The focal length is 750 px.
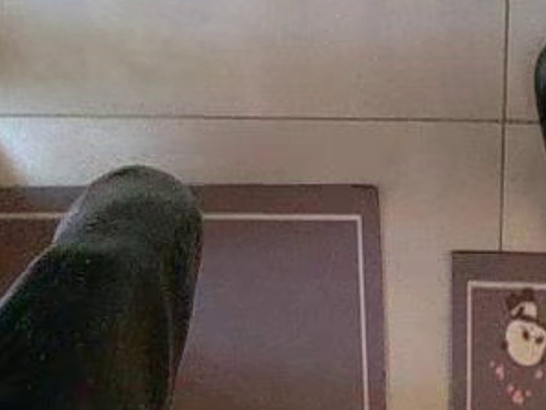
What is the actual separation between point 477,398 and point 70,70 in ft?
1.514

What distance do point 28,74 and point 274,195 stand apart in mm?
243

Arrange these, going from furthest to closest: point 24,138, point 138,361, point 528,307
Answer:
1. point 24,138
2. point 528,307
3. point 138,361

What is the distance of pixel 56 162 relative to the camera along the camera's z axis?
28.06 inches

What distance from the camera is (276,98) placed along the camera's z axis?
25.34 inches

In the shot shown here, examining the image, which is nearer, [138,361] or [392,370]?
[138,361]

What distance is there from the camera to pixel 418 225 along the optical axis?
2.100 feet

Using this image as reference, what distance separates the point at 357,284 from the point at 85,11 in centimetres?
33.1

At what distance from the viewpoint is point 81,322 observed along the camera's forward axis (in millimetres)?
69

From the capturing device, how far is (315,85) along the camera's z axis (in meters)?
0.632

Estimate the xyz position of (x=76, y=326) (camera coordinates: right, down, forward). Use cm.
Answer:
(-1.7, 1.0, 6.8)

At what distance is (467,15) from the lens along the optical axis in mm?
583

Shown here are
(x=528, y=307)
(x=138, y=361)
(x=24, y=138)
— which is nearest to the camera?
(x=138, y=361)

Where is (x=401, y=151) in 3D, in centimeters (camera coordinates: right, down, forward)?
(10.9, -4.5, 62.8)

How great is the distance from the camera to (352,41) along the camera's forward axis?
61.4cm

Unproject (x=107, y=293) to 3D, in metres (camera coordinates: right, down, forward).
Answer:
(-0.015, 0.008, 0.073)

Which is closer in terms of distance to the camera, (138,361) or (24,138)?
(138,361)

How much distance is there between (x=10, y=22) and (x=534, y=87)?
45.4cm

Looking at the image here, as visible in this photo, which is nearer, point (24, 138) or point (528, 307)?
point (528, 307)

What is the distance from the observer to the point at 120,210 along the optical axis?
0.090 metres

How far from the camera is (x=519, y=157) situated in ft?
1.977

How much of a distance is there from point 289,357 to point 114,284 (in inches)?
25.28

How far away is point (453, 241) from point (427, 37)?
0.175 metres
